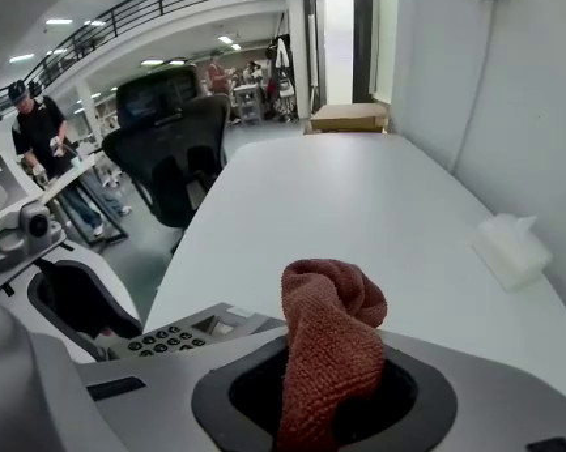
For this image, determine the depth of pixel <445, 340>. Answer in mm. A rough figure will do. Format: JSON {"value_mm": 147}
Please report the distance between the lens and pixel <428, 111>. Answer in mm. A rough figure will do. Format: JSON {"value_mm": 457}
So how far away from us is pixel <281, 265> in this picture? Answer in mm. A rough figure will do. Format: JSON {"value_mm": 271}
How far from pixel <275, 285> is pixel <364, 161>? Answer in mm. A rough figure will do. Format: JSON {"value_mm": 402}
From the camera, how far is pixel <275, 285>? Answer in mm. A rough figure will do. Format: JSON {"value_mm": 250}
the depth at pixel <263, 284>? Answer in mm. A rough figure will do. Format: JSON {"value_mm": 254}
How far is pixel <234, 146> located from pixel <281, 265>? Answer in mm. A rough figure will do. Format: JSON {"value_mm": 3070}
